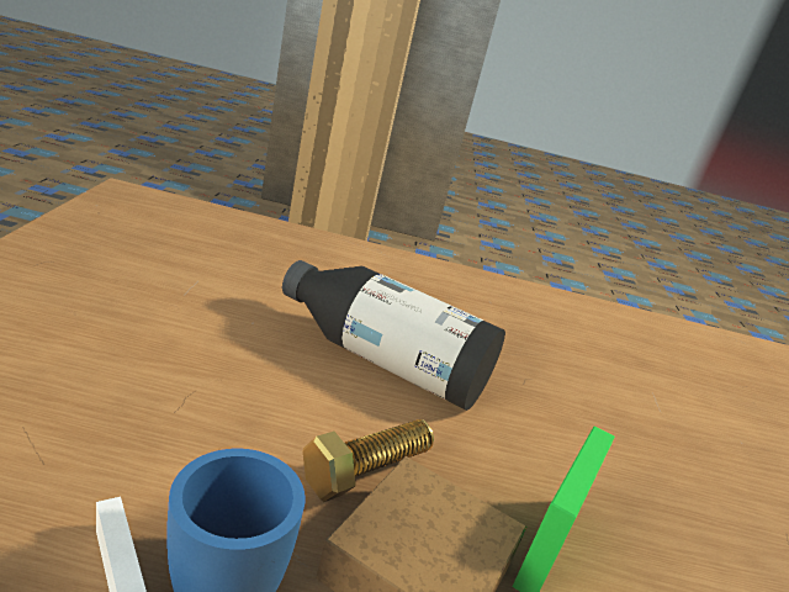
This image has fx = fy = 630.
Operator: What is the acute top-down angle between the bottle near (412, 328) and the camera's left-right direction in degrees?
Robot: 29 degrees
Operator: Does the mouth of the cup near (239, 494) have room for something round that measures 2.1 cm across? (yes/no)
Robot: Yes
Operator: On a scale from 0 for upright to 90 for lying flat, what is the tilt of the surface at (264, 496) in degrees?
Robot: 3 degrees
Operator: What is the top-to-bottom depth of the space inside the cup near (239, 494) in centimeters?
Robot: 4.9 cm
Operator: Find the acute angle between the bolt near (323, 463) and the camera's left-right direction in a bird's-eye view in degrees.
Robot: 36 degrees
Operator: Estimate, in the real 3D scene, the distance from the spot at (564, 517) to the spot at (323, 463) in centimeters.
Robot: 12.2 cm
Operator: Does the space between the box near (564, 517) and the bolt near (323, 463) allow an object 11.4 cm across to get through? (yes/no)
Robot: No
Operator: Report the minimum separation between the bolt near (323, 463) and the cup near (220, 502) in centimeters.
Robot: 3.9 cm
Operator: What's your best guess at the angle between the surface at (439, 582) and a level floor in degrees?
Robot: 0 degrees
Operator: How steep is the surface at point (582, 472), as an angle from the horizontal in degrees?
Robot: 0 degrees
